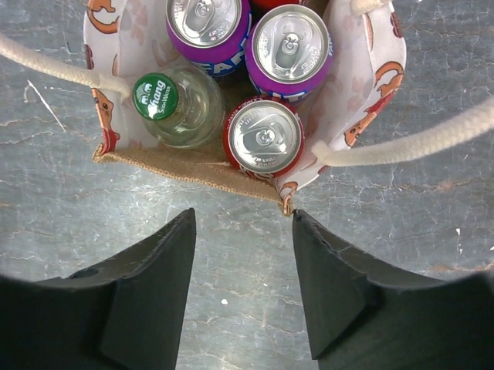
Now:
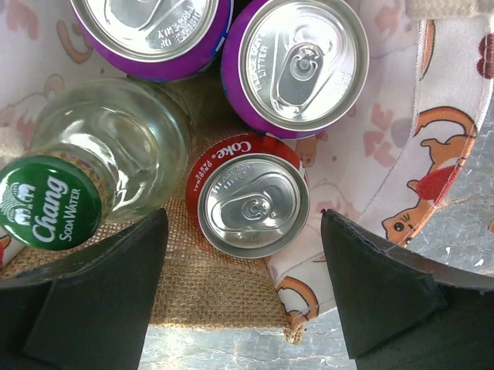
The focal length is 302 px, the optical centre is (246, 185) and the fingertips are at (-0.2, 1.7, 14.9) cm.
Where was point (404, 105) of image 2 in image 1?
[367, 71]
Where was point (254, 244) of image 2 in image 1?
[265, 164]
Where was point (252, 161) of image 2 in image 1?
[262, 106]
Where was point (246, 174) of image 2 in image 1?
[258, 114]
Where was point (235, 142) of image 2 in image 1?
[253, 98]
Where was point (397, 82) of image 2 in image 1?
[360, 57]
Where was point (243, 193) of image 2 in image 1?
[257, 126]
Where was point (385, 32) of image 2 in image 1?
[348, 30]
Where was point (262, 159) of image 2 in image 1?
[268, 104]
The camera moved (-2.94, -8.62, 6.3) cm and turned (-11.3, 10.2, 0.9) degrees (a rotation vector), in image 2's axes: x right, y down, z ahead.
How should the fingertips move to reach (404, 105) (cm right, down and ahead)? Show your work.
Match in image 1: (367, 71)
Lens distortion: small
Without the rotation = (367, 71) rotated by (11.3, -10.2, -0.9) degrees = (314, 4)
Shift in y = 4 - 105 = -101 px
Pixels from centre = 4 - 185 = -181 px
Depth = (focal length * move down - pixels from centre * move ahead) / shift = (302 * (-8.62) - (-181) * 6.3) / (-101) = (-2603.24 - (-1140.3)) / (-101) = -1462.94 / (-101) = 14.5 cm
Right of the camera = (x - centre x) * depth / focal length = (404 - 246) * 14.5 / 302 = 7.6 cm
Down from the camera = (y - centre y) * depth / focal length = (105 - 185) * 14.5 / 302 = -3.8 cm
From the fingertips = (right, down, depth) - fingertips = (7.6, -3.8, 14.5) - (-0.2, 1.7, 14.9) = (7.8, -5.5, -0.4) cm
Between the fingers? no
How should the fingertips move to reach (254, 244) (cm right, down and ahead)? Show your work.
Match in image 1: (265, 164)
Lens distortion: small
Without the rotation = (265, 164) rotated by (11.3, -10.2, -0.9) degrees = (210, 102)
Shift in y = 102 - 244 = -142 px
Pixels from centre = 102 - 185 = -83 px
Depth = (focal length * move down - pixels from centre * move ahead) / shift = (302 * (-8.62) - (-83) * 6.3) / (-142) = (-2603.24 - (-522.9)) / (-142) = -2080.34 / (-142) = 14.7 cm
Right of the camera = (x - centre x) * depth / focal length = (254 - 246) * 14.7 / 302 = 0.4 cm
Down from the camera = (y - centre y) * depth / focal length = (244 - 185) * 14.7 / 302 = 2.9 cm
From the fingertips = (right, down, depth) - fingertips = (0.4, 2.9, 14.7) - (-0.2, 1.7, 14.9) = (0.6, 1.2, -0.2) cm
Between the fingers? yes
